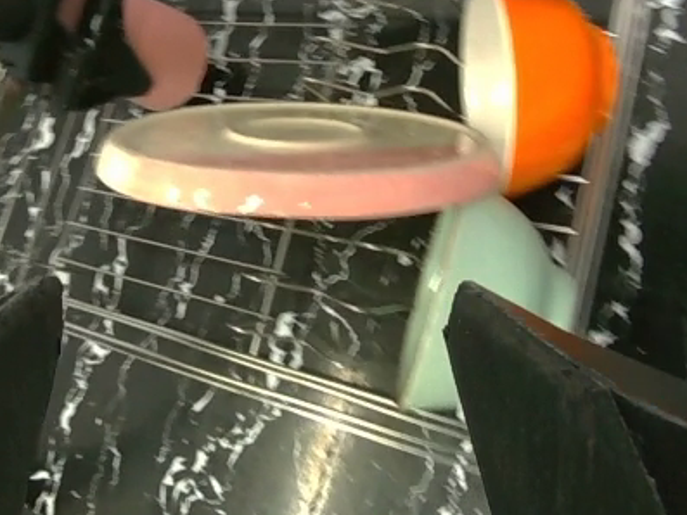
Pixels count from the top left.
compared to the peach-pink plate at pixel (286,159), the orange bowl at pixel (539,64) is more to the right in this shot.
Given the location of the pale green bowl at pixel (485,244), the move that brings the peach-pink plate at pixel (286,159) there in camera terms is 8.4 cm right, 3.6 cm down and 0.5 cm back.
Sliding the peach-pink plate at pixel (286,159) over to the orange bowl at pixel (539,64) would move it in the image in this vertical direction: up.
